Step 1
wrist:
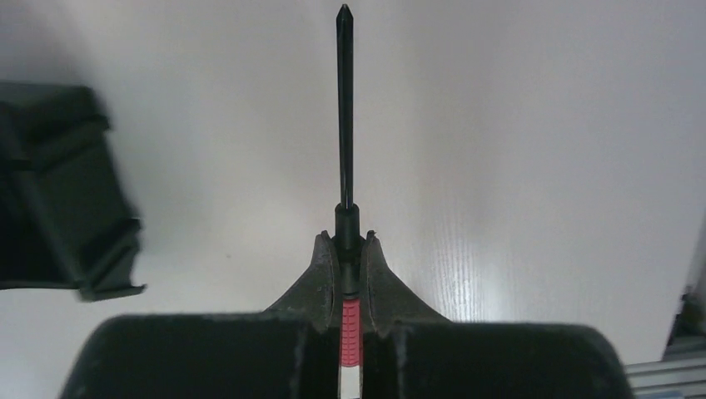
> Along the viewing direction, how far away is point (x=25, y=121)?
The estimated depth of point (x=25, y=121) from the camera is 7.8 inches.
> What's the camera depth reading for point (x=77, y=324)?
From the lens, point (x=77, y=324) is about 15.3 inches away.
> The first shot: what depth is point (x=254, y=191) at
Seen from the camera, point (x=254, y=191) lies at a depth of 11.8 inches.
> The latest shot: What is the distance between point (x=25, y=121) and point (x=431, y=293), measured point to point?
Measured in 3D, the distance from point (x=25, y=121) to point (x=431, y=293) is 13.0 inches.
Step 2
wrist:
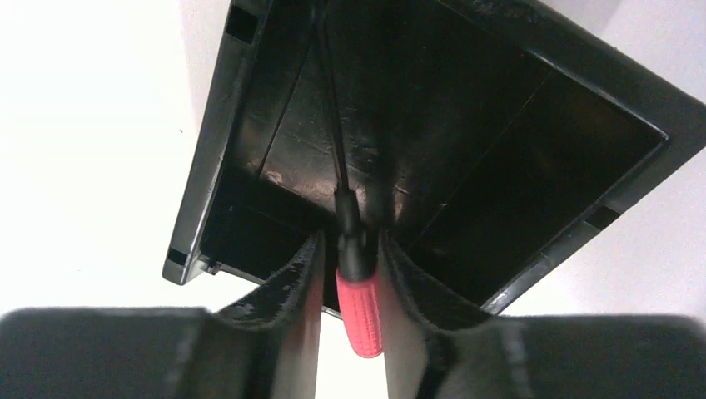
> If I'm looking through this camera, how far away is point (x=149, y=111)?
Point (x=149, y=111) sits 7.5 inches from the camera.
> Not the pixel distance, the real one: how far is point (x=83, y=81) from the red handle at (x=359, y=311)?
In the real scene, point (x=83, y=81) and the red handle at (x=359, y=311) are separated by 7.3 inches, point to point.
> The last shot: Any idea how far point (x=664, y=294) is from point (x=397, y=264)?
The direct distance between point (x=664, y=294) and point (x=397, y=264) works out to 8.6 inches.
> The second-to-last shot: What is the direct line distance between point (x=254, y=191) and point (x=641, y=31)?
Going straight from point (x=254, y=191) to point (x=641, y=31) covers 11.7 inches.
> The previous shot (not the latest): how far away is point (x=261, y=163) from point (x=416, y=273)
Between point (x=416, y=273) and point (x=261, y=163), the distance is 6.8 inches.
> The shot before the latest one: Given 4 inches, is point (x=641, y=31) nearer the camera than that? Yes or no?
No.
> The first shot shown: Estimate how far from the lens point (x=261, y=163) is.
Relative to the camera, point (x=261, y=163) sits at a depth of 11.3 inches.
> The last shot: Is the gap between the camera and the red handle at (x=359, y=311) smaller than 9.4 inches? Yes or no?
Yes.
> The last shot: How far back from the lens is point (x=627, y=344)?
Looking through the camera, point (x=627, y=344) is about 1.3 inches away.
